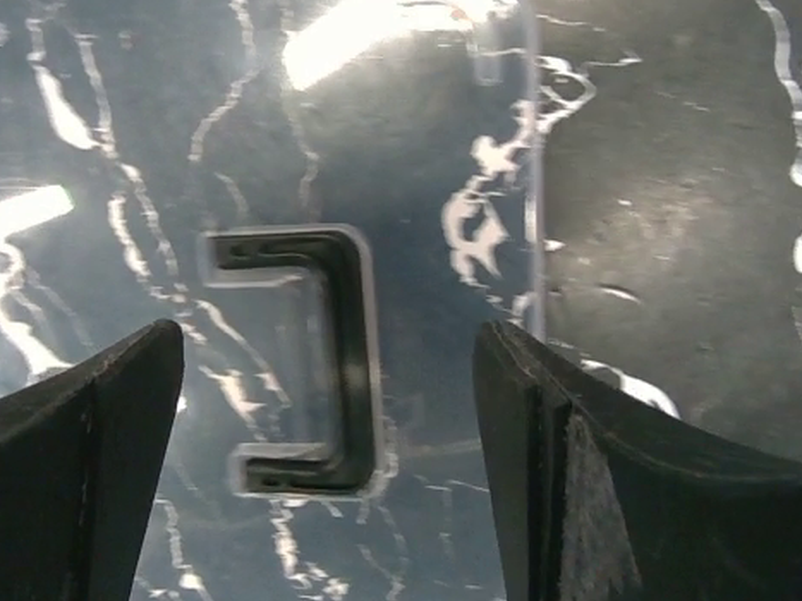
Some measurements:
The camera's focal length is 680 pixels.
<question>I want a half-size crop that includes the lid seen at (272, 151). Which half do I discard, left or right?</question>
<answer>Right.</answer>
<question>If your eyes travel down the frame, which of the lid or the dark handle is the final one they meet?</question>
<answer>The dark handle.</answer>
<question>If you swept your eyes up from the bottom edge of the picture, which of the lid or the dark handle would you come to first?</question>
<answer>The dark handle.</answer>
